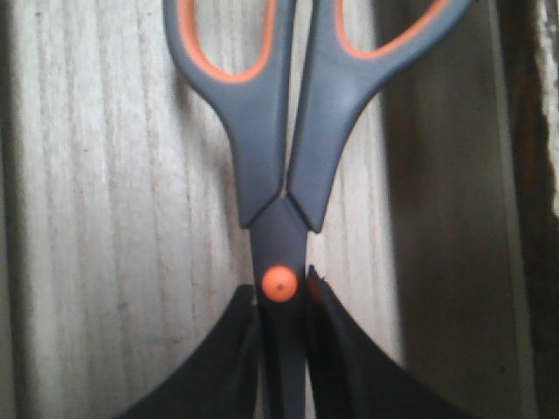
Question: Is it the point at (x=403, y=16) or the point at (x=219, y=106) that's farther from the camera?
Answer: point at (x=403, y=16)

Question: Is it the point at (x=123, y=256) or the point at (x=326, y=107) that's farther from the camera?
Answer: point at (x=123, y=256)

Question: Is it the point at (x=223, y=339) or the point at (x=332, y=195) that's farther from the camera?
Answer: point at (x=332, y=195)

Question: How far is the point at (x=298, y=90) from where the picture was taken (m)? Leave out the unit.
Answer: 0.17

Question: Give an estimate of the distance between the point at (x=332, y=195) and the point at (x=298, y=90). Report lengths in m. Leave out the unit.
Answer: 0.04

